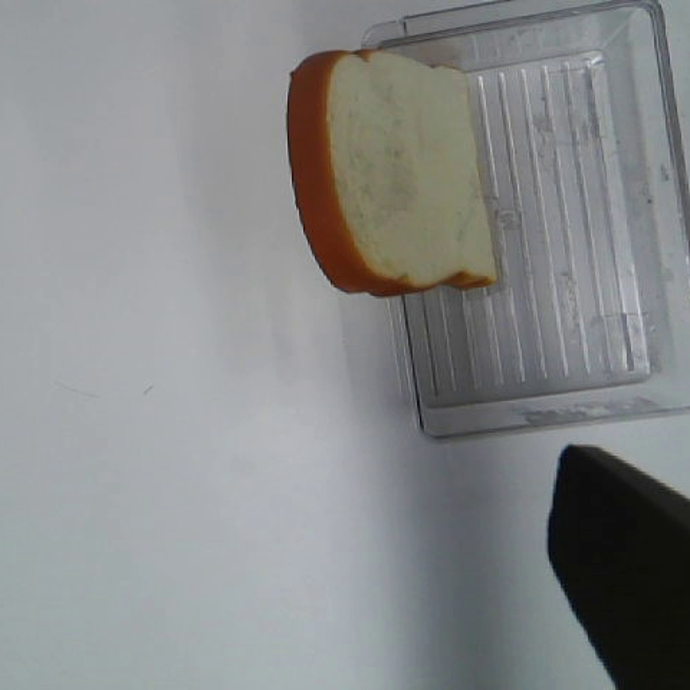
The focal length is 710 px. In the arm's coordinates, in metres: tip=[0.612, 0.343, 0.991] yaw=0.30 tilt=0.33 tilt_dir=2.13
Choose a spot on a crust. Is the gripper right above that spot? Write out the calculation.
Crust: at (324, 223)
Going straight down, the gripper lands at: (298, 350)
Gap right in the picture ≈ 0.011 m
Gap up in the picture ≈ 0.058 m
Picture right, in the arm's axes = (cos(yaw), sin(yaw)) = (cos(0.30), sin(0.30)) = (0.955, 0.296)
Picture up, in the arm's axes = (-sin(yaw), cos(yaw)) = (-0.296, 0.955)
Move = gap right * picture right + gap up * picture up = 0.011 * (0.955, 0.296) + 0.058 * (-0.296, 0.955) = (-0.007, 0.059) m
Target = tip + move = (0.612, 0.343) + (-0.007, 0.059) = (0.605, 0.402) m
Distance to move = sqrt((-0.007)^2 + 0.059^2) = 0.059 m
Lined up (within 0.02 m)? 0.059 >= 0.02, so no
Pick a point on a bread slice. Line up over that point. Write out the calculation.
Bread slice: at (381, 144)
Going straight down, the gripper lands at: (298, 350)
Gap right in the picture ≈ 0.033 m
Gap up in the picture ≈ 0.092 m
Picture right, in the arm's axes = (cos(yaw), sin(yaw)) = (cos(0.30), sin(0.30)) = (0.955, 0.296)
Picture up, in the arm's axes = (-sin(yaw), cos(yaw)) = (-0.296, 0.955)
Move = gap right * picture right + gap up * picture up = 0.033 * (0.955, 0.296) + 0.092 * (-0.296, 0.955) = (0.004, 0.098) m
Target = tip + move = (0.612, 0.343) + (0.004, 0.098) = (0.616, 0.441) m
Distance to move = sqrt(0.004^2 + 0.098^2) = 0.098 m
Lined up before moving (within 0.02 m)? 0.098 >= 0.02, so no
